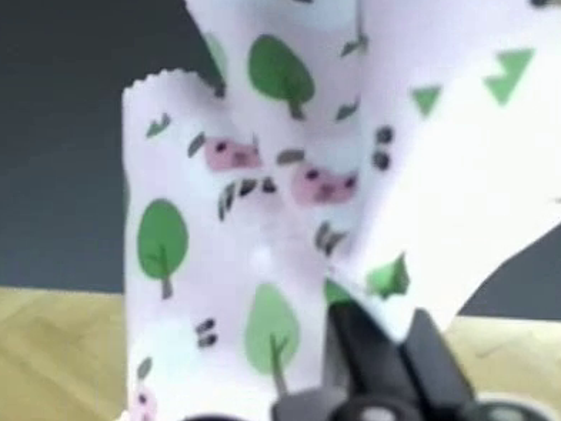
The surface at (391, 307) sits 15.9 cm from the camera.
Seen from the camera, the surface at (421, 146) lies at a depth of 14.6 cm.
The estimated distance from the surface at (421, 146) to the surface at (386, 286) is 2.4 cm.
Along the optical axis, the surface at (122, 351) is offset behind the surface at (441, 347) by 153.4 cm.
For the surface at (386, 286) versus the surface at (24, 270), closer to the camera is the surface at (386, 286).
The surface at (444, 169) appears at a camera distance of 14.7 cm.
